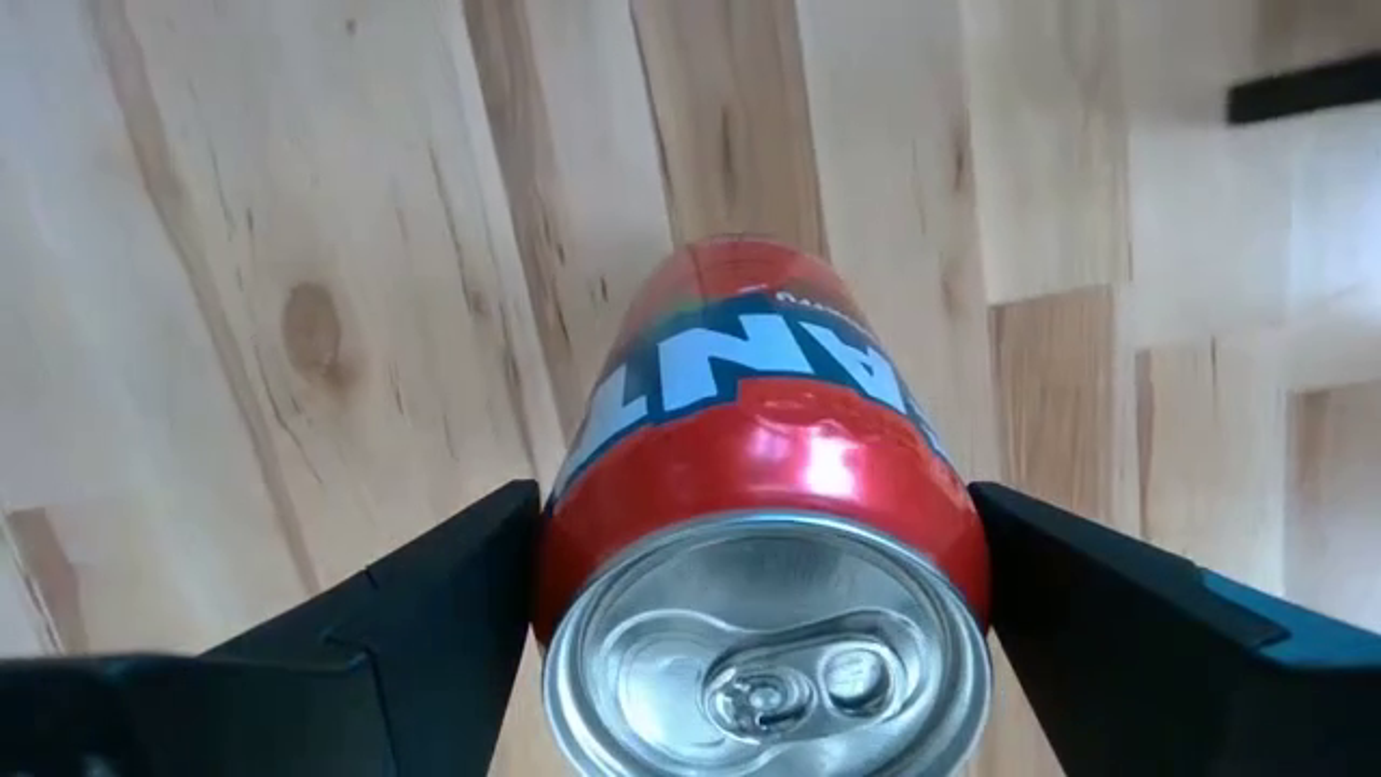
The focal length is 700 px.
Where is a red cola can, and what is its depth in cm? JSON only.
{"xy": [764, 551], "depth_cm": 7.8}
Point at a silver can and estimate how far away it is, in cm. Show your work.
Location: (769, 648)
Opposite edges: (551, 643), (985, 643)
Span in the image = 985 − 551 = 434 px
True span ≈ 5.1 cm
Distance = focal length × true span / span in the image = 700 × 5.1 / 434 = 8.2 cm
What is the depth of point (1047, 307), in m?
0.21
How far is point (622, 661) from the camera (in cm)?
8.2
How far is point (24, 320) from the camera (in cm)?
20.2
